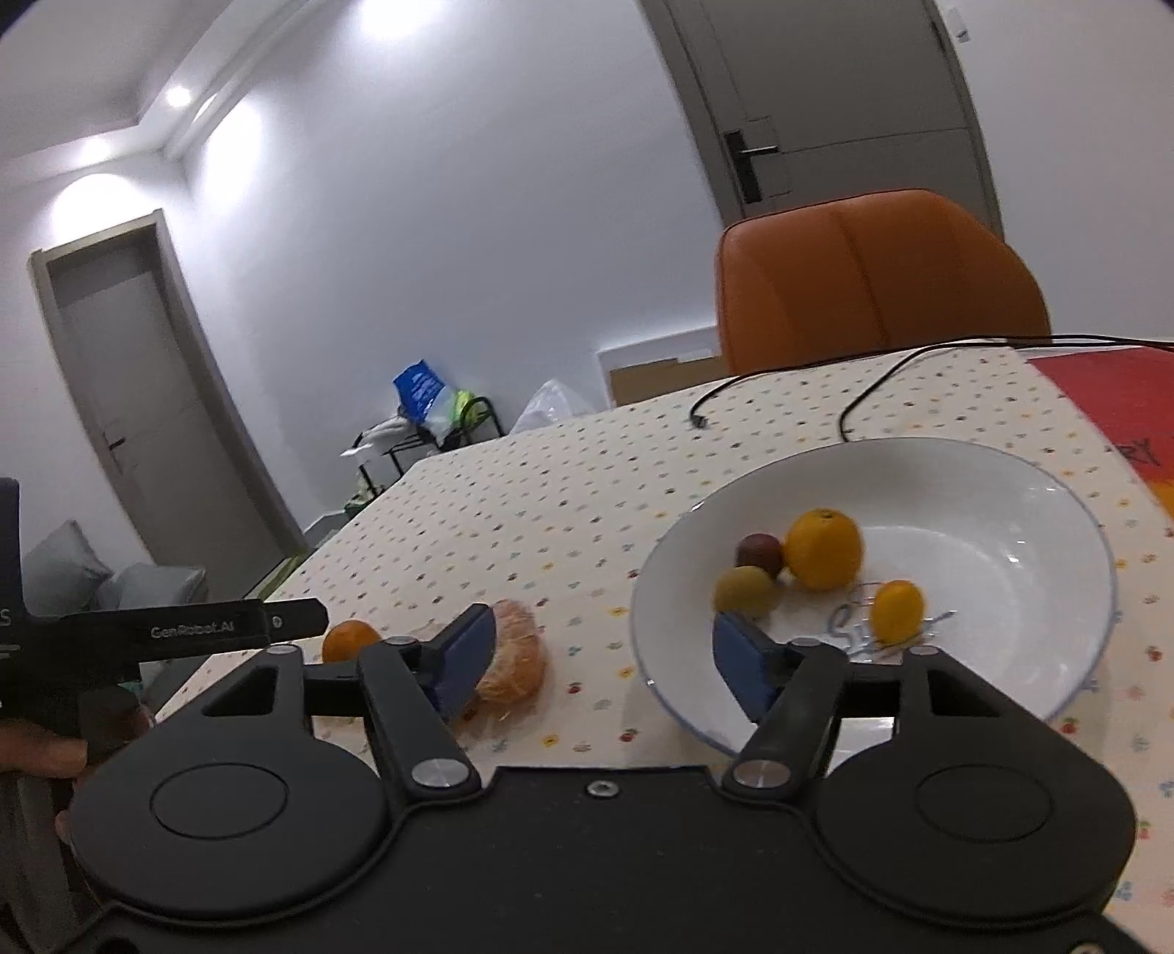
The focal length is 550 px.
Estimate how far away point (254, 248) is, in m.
2.05
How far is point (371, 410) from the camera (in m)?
2.30
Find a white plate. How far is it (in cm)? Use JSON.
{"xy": [996, 544], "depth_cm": 21.1}
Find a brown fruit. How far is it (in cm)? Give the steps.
Location: (760, 551)
Edges: (738, 544), (783, 560)
Size in pixels = sqrt((783 - 738)^2 + (560 - 544)^2) = 48 px
True size: about 2.3 cm
Depth = focal length * true size / size in pixels = 550 * 2.3 / 48 = 26.4 cm
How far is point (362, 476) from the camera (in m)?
2.24
